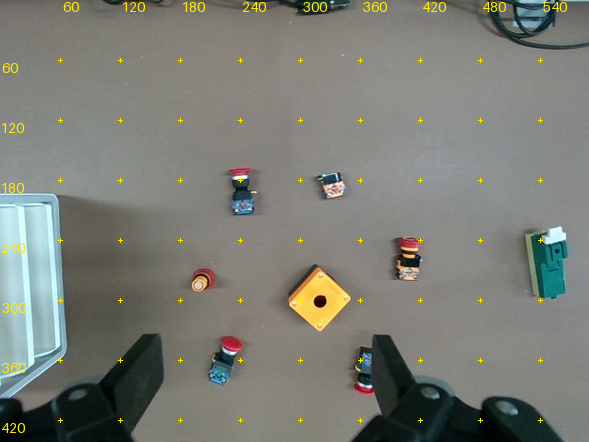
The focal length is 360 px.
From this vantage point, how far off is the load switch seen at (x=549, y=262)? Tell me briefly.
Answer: That's 25.1 in.
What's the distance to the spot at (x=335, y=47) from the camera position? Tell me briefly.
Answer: The spot at (x=335, y=47) sits about 24.5 in away.
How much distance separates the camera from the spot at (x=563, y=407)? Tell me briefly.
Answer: That's 28.0 in.
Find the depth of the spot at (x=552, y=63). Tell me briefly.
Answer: It's roughly 25.5 in from the lens.
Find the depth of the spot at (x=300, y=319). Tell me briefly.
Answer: Its depth is about 26.0 in.
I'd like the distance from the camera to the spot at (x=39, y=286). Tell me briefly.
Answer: It's 22.9 in away.
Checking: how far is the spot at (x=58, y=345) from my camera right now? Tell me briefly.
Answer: I'd say 24.4 in.
